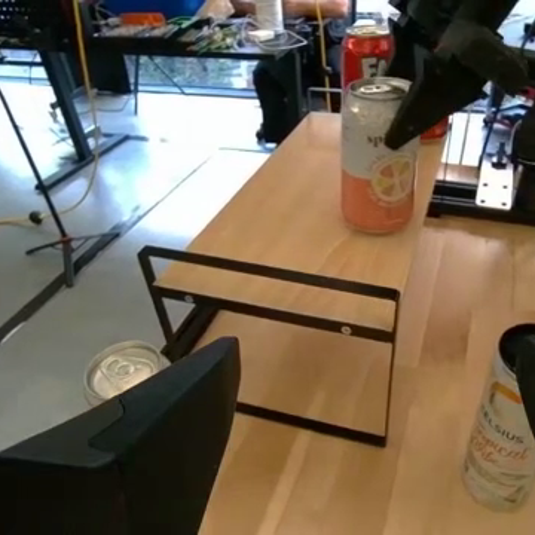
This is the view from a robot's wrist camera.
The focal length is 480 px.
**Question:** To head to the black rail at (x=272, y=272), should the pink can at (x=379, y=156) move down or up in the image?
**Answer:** down

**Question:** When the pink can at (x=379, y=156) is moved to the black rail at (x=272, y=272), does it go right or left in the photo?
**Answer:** left

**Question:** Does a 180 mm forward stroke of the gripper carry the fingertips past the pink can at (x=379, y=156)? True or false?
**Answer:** false

